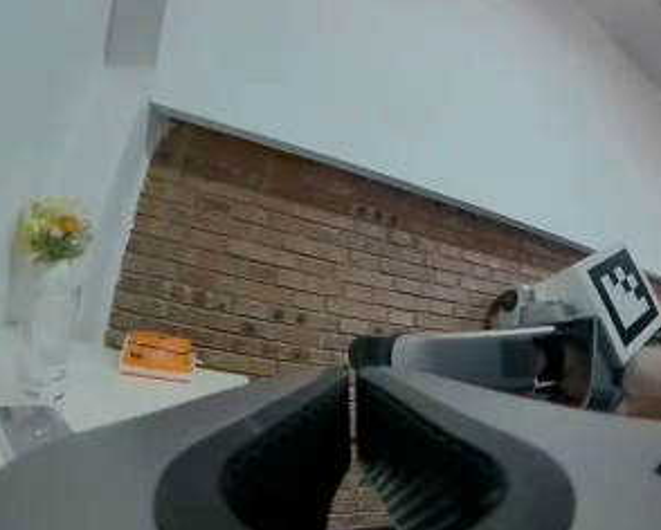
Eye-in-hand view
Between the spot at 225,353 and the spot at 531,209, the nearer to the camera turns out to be the spot at 225,353.
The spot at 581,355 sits 15.3 cm from the camera.
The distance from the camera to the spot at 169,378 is 70.5 cm.
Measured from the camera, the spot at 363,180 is 116.8 cm away.
